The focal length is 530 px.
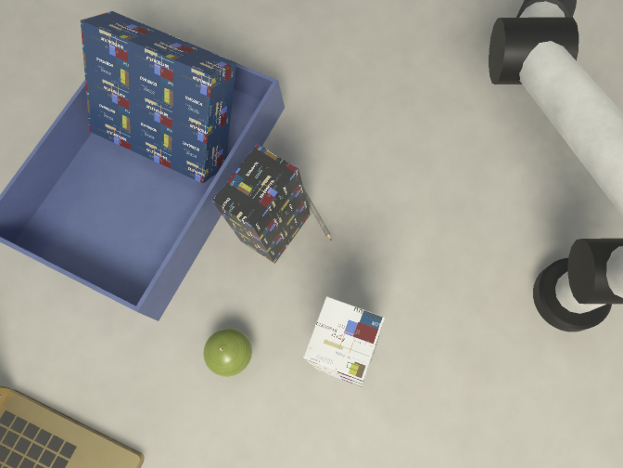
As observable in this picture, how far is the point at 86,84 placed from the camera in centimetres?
77.7

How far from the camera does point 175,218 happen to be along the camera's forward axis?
2.648 ft

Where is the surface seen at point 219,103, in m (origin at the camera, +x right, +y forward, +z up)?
(-0.123, 0.724, 0.176)

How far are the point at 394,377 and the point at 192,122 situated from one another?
441mm

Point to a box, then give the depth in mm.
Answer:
(264, 202), 630 mm

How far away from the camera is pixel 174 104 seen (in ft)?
2.385

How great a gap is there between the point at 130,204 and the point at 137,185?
0.033 metres

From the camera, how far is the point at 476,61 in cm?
85.3

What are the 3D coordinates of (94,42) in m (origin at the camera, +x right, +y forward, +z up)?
(-0.289, 0.729, 0.255)

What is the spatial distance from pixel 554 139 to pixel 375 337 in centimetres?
48.4

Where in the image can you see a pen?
(317, 216)

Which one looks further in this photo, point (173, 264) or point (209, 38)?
point (209, 38)

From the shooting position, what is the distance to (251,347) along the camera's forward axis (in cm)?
71.2

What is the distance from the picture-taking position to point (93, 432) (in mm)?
713

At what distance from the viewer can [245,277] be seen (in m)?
0.772

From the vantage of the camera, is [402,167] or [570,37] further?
[402,167]

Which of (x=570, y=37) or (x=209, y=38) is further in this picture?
(x=209, y=38)

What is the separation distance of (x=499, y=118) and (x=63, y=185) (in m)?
0.685

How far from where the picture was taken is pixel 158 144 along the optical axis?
78.0cm
